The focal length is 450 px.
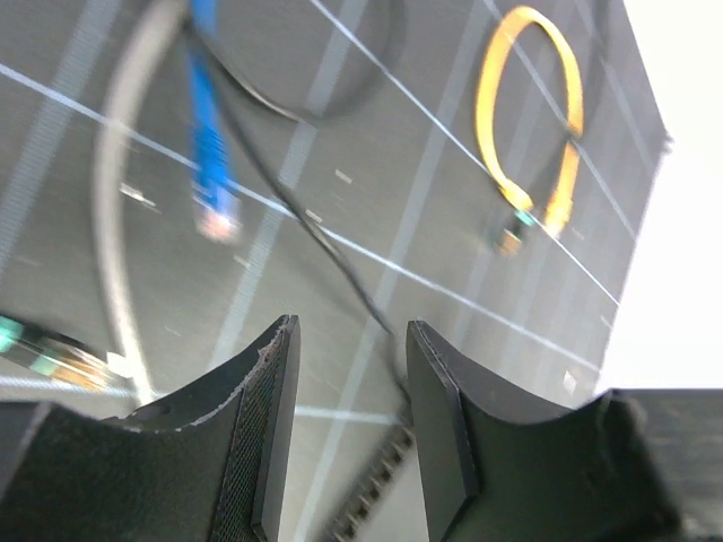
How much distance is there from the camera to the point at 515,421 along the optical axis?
0.050 meters

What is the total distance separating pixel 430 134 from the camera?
0.313 m

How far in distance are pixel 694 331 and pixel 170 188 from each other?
2.559 feet

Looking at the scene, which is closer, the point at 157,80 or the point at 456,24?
the point at 157,80

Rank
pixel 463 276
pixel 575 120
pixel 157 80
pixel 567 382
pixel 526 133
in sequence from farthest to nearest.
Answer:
1. pixel 567 382
2. pixel 575 120
3. pixel 526 133
4. pixel 463 276
5. pixel 157 80

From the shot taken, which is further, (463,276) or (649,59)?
(649,59)

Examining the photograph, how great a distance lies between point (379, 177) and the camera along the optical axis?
0.935ft

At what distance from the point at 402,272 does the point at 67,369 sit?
207 millimetres

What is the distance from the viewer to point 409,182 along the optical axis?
1.001 ft

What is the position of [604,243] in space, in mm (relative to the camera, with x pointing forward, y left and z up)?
(593, -326, 40)

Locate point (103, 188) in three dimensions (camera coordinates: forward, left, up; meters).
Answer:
(0.179, 0.105, 0.035)

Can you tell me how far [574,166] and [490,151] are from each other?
17.7cm

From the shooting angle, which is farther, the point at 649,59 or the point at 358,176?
the point at 649,59

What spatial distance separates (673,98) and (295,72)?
26.97 inches

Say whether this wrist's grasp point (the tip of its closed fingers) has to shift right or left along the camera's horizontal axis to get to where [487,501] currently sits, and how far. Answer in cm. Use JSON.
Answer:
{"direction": "right", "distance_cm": 2.2}

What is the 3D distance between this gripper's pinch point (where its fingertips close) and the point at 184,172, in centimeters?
11.3

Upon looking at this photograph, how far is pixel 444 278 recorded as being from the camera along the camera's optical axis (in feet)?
1.158

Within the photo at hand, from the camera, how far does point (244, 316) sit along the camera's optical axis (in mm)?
235

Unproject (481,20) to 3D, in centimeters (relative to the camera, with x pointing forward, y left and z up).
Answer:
(33.0, -9.0, 19.0)

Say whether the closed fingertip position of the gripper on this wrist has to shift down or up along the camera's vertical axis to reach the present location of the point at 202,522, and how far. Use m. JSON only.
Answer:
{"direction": "down", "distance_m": 0.018}

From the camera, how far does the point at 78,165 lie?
171mm

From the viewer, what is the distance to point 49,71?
16.0 centimetres

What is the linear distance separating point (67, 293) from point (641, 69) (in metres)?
0.694

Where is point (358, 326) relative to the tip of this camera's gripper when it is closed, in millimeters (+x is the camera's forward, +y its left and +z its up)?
(146, -1, -17)

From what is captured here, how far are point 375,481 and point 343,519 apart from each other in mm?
34

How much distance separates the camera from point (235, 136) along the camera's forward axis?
0.214 m

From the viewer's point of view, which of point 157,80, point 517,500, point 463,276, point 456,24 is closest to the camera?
point 517,500
